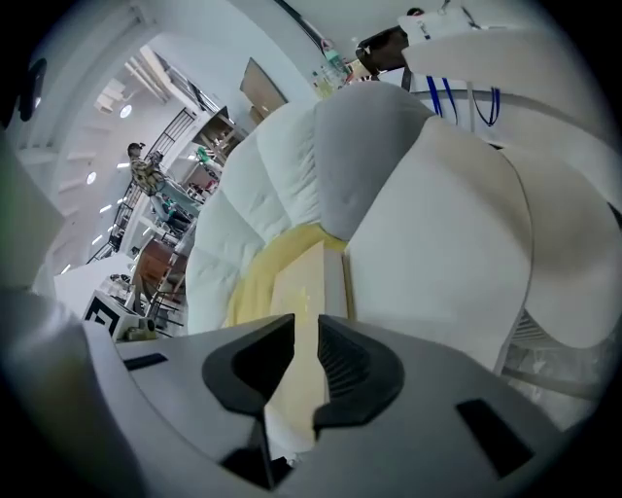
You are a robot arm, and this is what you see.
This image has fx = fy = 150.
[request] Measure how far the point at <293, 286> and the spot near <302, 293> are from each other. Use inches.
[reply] 1.3
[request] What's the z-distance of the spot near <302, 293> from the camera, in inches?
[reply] 7.4
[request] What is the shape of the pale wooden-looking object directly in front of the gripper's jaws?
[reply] Rectangular
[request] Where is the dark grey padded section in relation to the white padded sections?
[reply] The dark grey padded section is next to the white padded sections, on their right.
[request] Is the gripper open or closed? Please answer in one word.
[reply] Open
